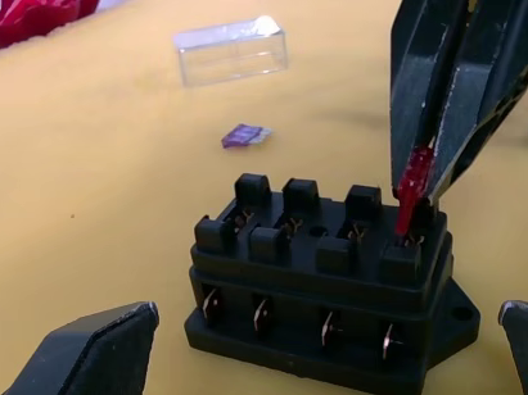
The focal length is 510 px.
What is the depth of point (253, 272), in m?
0.129
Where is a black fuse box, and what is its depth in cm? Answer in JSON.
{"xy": [308, 291], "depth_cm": 12.5}
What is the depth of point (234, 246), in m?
0.133
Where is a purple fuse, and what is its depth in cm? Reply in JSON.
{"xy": [246, 135], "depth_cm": 24.0}
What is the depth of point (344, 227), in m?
0.133
